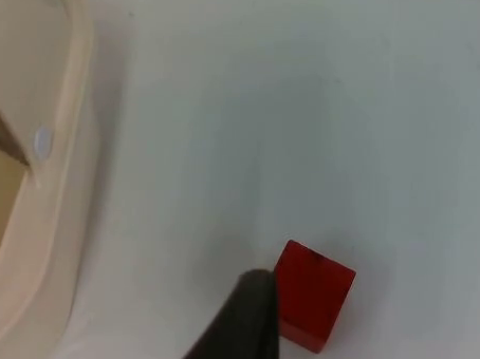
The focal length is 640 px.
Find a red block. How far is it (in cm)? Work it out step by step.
Location: (313, 294)
Edge pixels: (284, 337), (324, 256)
Size in the image = √((324 − 284)² + (337 − 256)²) = 90 px
True size ≈ 6.0 cm
Distance = focal length × true size / size in the image = 640 × 6.0 / 90 = 42.7 cm
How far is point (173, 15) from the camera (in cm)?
55.4
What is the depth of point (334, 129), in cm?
51.8
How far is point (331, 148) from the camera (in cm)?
51.0
